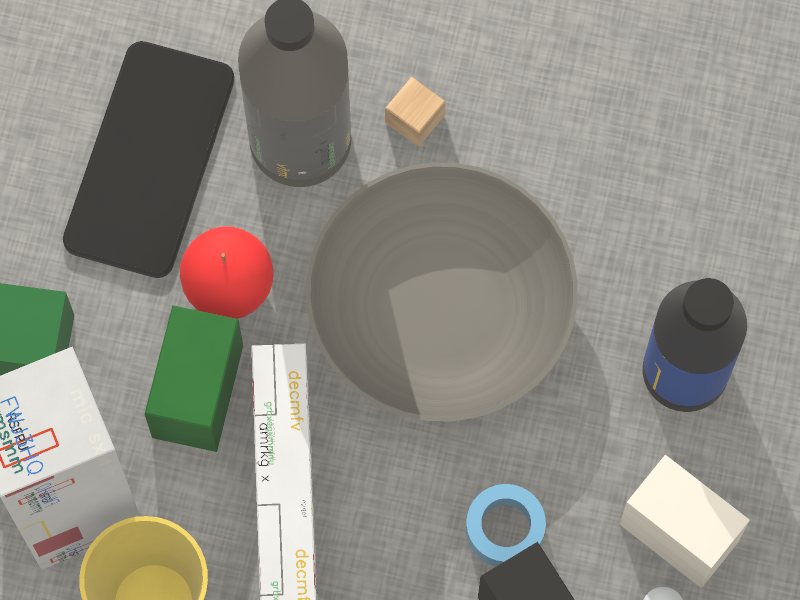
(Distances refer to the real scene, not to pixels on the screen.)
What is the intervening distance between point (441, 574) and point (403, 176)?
0.263 metres

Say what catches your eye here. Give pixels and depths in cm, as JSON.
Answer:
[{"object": "box", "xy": [58, 460], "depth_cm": 167.6}, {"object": "block", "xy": [194, 378], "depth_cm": 183.7}]

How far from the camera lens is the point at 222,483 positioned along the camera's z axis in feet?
6.172

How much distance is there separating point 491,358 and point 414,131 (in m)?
0.161

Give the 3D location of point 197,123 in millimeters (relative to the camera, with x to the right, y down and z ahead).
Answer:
(-136, -119, 1947)

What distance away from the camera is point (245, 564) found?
6.119 ft

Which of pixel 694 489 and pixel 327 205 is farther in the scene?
pixel 327 205

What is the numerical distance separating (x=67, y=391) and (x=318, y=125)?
0.871 ft

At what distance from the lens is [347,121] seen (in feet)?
6.208

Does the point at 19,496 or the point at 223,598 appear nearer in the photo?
the point at 19,496

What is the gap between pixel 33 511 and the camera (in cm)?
172.8

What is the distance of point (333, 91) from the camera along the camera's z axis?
180.8cm

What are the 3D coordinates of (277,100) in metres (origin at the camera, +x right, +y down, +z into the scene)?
(-0.076, -0.124, 1.801)

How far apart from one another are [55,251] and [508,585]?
38.8cm

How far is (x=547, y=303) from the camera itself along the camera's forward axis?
6.231ft

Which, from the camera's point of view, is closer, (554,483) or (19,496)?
(19,496)

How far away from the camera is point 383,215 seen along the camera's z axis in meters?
1.917

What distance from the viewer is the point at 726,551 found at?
1.821m
